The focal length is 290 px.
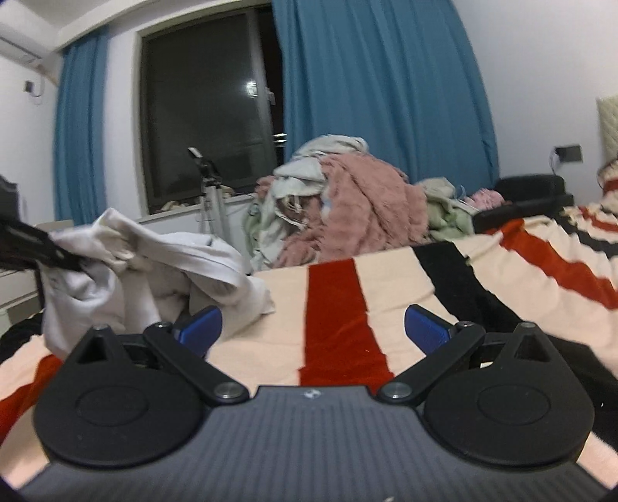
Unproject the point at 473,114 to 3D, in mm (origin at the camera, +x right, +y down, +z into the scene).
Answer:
(1074, -848, 1582)

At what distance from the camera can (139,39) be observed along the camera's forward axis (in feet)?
4.889

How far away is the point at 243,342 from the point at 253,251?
3.620 ft

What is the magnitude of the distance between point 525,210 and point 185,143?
1964 millimetres

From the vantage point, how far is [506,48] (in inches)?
45.22

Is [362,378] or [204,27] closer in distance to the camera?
[362,378]

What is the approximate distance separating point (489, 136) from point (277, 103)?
1449 millimetres

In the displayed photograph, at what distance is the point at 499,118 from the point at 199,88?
6.687 feet

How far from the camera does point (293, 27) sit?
4.757 ft

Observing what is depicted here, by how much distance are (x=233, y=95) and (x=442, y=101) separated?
4.478 ft

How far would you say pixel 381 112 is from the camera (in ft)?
5.120

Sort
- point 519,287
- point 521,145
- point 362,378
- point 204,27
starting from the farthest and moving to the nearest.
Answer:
point 204,27 → point 521,145 → point 519,287 → point 362,378

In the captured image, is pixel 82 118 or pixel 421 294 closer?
pixel 421 294

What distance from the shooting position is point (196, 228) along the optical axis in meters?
1.638

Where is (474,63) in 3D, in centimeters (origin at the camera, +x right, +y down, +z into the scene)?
(112.5, -124.0, 149.2)

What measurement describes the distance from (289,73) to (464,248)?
1.472 meters

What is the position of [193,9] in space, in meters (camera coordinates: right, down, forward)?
(-0.877, -1.677, 1.426)

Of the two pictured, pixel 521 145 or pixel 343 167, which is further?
pixel 521 145

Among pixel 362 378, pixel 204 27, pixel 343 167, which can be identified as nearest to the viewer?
pixel 362 378

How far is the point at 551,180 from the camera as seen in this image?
108.7 centimetres

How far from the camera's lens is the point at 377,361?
0.261 metres

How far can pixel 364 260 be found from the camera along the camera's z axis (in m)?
0.541

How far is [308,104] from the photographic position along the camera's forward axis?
1.549 metres
